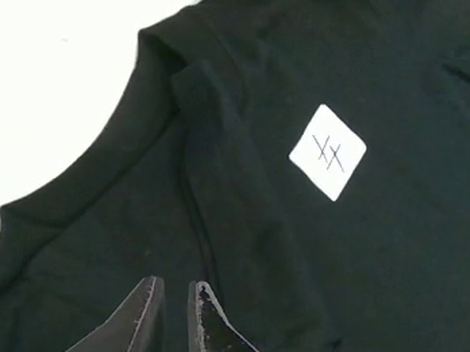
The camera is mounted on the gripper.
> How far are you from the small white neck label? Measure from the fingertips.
24.2cm
